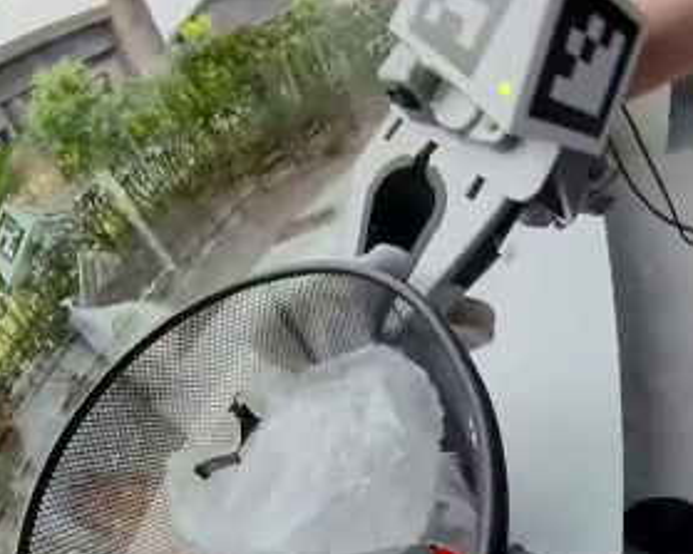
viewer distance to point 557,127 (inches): 4.7
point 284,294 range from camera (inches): 7.6
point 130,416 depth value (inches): 7.5
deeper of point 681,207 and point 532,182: point 681,207
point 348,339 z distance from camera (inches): 7.2
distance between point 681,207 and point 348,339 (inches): 54.1
